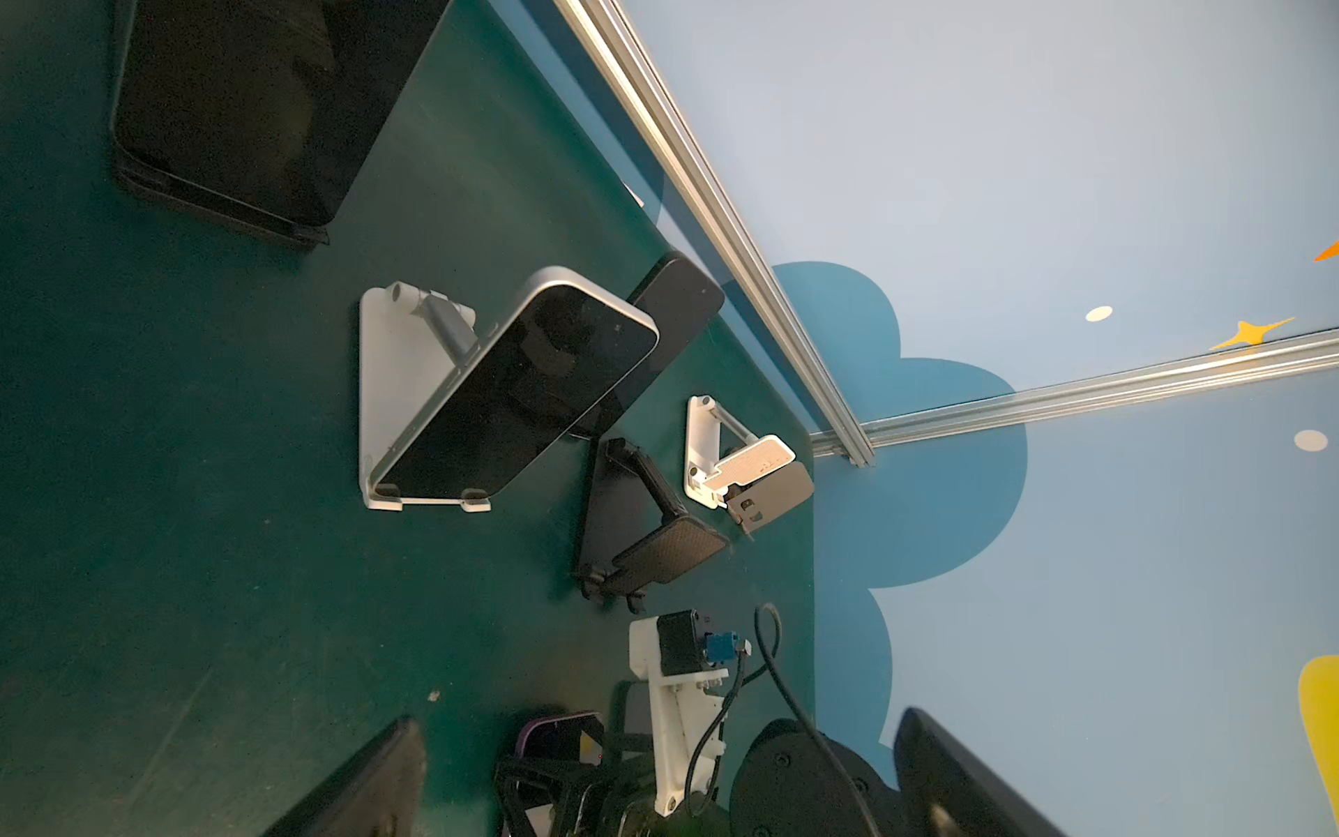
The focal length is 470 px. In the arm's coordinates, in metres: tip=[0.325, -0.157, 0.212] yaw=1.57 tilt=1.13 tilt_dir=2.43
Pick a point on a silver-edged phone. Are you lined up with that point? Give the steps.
Silver-edged phone: at (508, 405)
Going straight down, the gripper lands at: (286, 671)
Offset right in the image ≈ 0.033 m
Offset up in the image ≈ 0.103 m
Image right, in the arm's axes = (cos(yaw), sin(yaw)) = (cos(1.57), sin(1.57)) = (0.001, 1.000)
Image up, in the arm's axes = (-sin(yaw), cos(yaw)) = (-1.000, 0.001)
Move = offset right × image right + offset up × image up = 0.033 × (0.001, 1.000) + 0.103 × (-1.000, 0.001) = (-0.103, 0.033) m
New position = tip + move = (0.325, -0.157) + (-0.103, 0.033) = (0.222, -0.124) m
Distance to move = √((-0.103)² + 0.033²) = 0.108 m
Lined up (within 0.02 m)? 0.108 ≥ 0.02, so no
